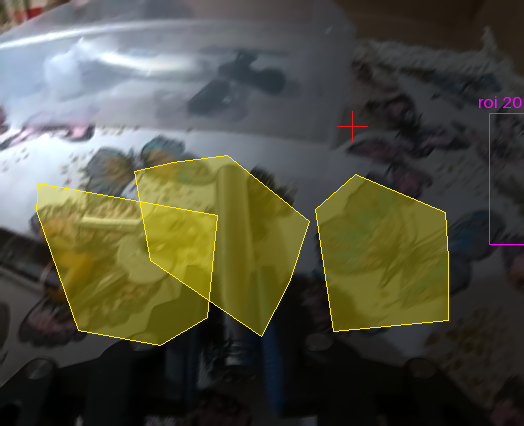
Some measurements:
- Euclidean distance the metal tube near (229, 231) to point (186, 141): 0.091 m.
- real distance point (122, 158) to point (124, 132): 0.030 m.
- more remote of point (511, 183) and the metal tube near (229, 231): Point (511, 183).
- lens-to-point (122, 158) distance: 0.190 m.
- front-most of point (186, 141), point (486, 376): Point (486, 376).
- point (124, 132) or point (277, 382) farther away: Point (124, 132).
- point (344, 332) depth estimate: 0.122 m.
